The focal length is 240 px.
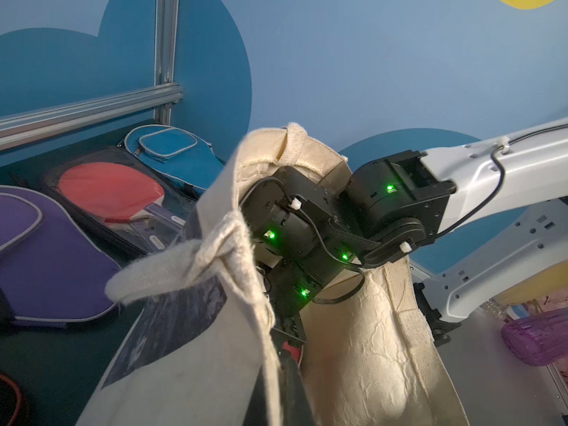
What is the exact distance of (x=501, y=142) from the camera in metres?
0.202

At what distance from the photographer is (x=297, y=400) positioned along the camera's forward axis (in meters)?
0.068

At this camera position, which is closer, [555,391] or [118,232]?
[118,232]

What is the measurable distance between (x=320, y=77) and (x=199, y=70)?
307 mm

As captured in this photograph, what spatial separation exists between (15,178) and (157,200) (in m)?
0.202

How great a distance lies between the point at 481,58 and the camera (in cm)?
45.3

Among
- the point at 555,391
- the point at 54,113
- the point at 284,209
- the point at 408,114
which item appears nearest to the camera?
the point at 284,209

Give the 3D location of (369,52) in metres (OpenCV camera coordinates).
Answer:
(0.171, -0.299, 0.499)

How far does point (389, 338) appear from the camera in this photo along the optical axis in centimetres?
23.0

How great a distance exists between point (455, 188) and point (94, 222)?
1.512 feet

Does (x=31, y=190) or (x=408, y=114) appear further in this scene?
(x=408, y=114)

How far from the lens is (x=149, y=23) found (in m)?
0.535

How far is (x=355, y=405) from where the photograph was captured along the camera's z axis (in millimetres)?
215

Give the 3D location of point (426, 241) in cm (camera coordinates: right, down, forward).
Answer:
(11.8, 2.3, 20.1)

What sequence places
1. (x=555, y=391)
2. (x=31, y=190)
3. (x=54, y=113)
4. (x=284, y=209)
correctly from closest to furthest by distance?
(x=284, y=209)
(x=31, y=190)
(x=54, y=113)
(x=555, y=391)

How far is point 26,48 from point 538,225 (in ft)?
2.550

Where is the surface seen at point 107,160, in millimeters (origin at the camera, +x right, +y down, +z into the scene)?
(-338, -92, 452)

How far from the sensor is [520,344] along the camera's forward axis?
604mm

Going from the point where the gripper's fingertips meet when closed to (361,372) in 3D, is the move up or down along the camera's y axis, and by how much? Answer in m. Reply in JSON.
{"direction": "down", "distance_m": 0.087}

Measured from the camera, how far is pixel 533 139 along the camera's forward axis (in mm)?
204

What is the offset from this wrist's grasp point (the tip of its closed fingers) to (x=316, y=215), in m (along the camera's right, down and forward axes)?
(0.026, -0.053, 0.085)

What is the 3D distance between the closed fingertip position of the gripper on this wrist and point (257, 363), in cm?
1.9

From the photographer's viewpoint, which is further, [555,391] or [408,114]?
[555,391]

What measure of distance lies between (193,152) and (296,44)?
0.319 meters

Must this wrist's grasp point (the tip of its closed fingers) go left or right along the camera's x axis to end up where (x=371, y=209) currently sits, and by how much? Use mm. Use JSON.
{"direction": "right", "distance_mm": 70}

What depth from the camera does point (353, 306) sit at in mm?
242

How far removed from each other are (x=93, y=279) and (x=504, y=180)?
1.522 feet
